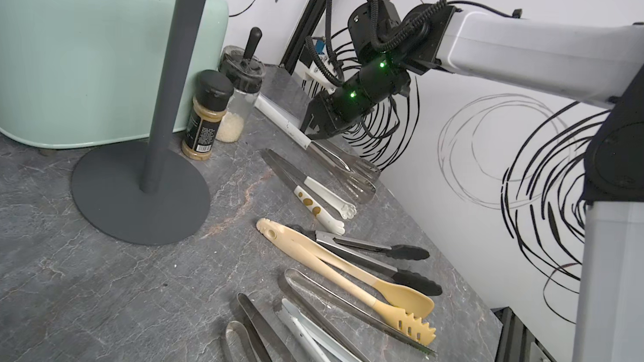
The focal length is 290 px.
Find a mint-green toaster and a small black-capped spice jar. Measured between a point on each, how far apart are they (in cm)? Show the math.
Mint-green toaster: at (63, 23), depth ≈ 21.9 cm
Small black-capped spice jar: at (213, 90), depth ≈ 32.3 cm
Difference in the image plane ≈ 8.5 cm
Depth difference = 32.3 - 21.9 = 10.4 cm
Total distance = sqrt(difference in the image plane^2 + depth difference^2) = sqrt(8.5^2 + 10.4^2) = 13.4 cm
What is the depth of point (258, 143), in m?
0.489
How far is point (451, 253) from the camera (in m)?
0.637
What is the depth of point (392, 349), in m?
0.378
